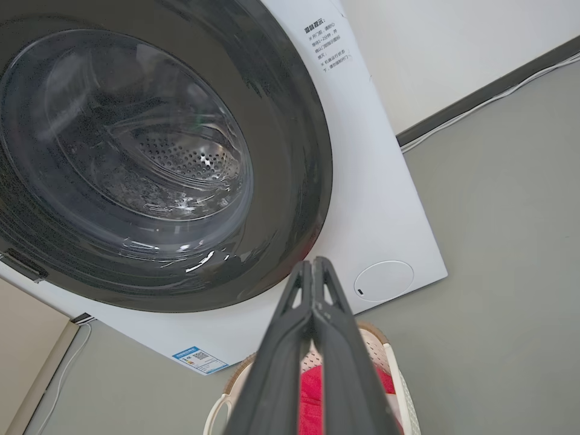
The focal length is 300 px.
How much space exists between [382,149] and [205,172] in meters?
0.248

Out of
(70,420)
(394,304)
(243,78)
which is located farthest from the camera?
(70,420)

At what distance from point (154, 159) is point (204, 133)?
0.086 m

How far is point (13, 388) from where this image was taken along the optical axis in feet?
3.810

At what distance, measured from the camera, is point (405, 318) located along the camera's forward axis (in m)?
0.551

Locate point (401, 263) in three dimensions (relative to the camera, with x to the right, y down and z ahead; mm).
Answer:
(195, 81, 512)

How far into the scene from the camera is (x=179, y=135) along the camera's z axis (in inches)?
16.16

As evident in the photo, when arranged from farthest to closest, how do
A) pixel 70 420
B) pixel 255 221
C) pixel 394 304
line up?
pixel 70 420 > pixel 394 304 > pixel 255 221

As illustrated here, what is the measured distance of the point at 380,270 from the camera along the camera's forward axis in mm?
518

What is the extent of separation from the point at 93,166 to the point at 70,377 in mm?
1189

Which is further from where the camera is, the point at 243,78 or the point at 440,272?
the point at 440,272

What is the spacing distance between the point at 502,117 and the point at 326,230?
2.103 feet

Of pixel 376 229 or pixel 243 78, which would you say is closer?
pixel 243 78

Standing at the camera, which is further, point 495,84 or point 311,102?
point 495,84

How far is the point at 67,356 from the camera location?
1.326 m

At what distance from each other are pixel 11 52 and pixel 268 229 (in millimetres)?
327

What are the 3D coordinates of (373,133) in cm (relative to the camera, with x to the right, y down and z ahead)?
(10.3, -10.4, 36.3)

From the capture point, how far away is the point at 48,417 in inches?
43.41

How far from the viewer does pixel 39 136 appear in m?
0.385

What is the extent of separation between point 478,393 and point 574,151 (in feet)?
1.694

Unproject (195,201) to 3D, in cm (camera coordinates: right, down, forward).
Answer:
(-14.2, -2.4, 46.0)

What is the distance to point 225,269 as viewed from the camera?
0.468 m

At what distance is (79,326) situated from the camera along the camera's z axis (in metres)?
1.409
